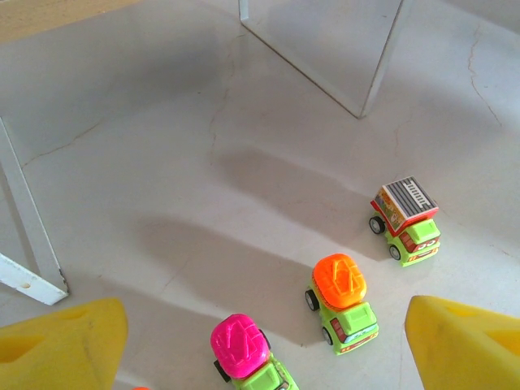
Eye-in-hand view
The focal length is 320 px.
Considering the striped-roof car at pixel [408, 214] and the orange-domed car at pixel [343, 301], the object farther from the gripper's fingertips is the striped-roof car.
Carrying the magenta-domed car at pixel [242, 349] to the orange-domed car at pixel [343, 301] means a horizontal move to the right in the frame.
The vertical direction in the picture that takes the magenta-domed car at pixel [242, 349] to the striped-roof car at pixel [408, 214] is up.
